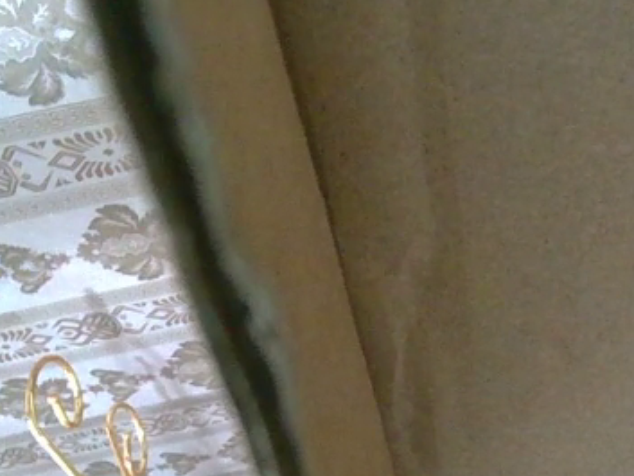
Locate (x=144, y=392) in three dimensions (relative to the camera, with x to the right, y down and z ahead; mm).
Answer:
(-138, 125, 575)

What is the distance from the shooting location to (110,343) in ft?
1.73

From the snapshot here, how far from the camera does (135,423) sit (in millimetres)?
589

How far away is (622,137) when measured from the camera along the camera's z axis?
0.298 ft

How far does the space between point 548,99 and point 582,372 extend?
48mm

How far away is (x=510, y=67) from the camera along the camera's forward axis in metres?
0.09

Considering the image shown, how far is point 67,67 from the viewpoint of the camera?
0.37 metres

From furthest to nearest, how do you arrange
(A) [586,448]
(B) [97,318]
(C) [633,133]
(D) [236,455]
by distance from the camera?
(D) [236,455] → (B) [97,318] → (A) [586,448] → (C) [633,133]

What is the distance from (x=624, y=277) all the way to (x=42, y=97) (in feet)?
1.12

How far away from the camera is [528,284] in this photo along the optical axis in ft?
0.33

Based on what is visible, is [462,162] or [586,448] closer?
[462,162]

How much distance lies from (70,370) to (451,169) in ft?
1.66

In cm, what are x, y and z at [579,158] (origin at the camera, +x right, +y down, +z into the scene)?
(3.5, -1.1, 9.2)

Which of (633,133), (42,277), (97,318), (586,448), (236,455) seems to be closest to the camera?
(633,133)

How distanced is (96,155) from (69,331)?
0.16 meters

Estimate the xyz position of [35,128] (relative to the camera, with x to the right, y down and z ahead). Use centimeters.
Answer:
(-14.7, -5.7, 39.2)

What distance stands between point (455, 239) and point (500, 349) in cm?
2.2

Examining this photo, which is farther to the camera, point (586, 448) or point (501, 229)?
point (586, 448)

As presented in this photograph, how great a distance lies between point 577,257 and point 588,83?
26mm

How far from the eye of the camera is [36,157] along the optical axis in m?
0.41

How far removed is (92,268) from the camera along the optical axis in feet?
1.54

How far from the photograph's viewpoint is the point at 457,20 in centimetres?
8.3
